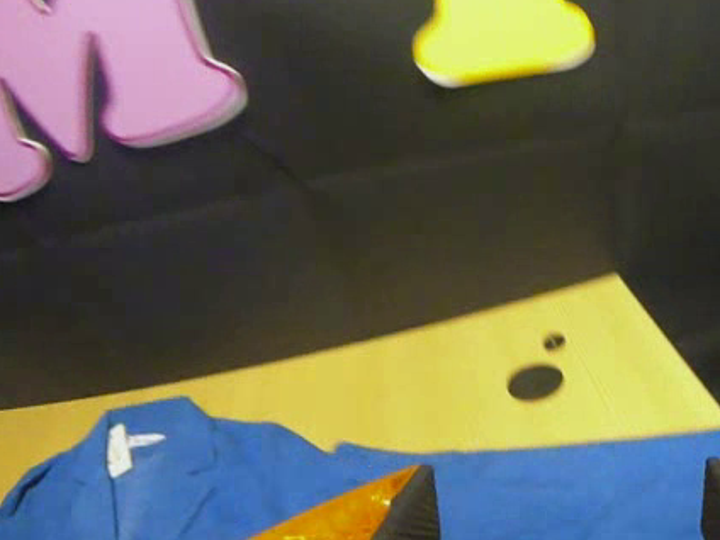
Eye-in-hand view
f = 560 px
point (x=381, y=472) vs point (x=568, y=260) nearer: point (x=381, y=472)
point (x=590, y=408) observed depth: 17.3 inches
far object point (x=175, y=348) vs point (x=382, y=174): point (x=175, y=348)
far object point (x=425, y=455) vs point (x=421, y=401): point (x=421, y=401)
straight-line distance point (x=590, y=408) to point (x=382, y=174): 12.6 inches
